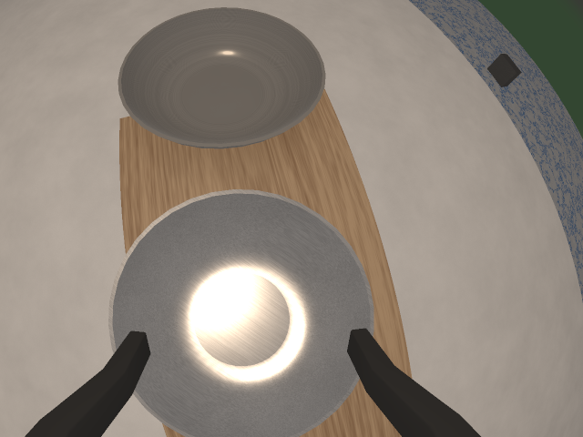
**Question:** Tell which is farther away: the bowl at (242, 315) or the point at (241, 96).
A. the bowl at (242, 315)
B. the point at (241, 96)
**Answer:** B

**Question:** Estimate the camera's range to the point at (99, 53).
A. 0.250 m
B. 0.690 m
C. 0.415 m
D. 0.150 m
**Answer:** A

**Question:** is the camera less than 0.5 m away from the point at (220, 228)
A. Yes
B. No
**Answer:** A

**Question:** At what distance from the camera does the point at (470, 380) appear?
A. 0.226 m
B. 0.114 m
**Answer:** A

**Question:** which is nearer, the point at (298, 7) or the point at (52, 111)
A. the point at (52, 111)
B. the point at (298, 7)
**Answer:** A

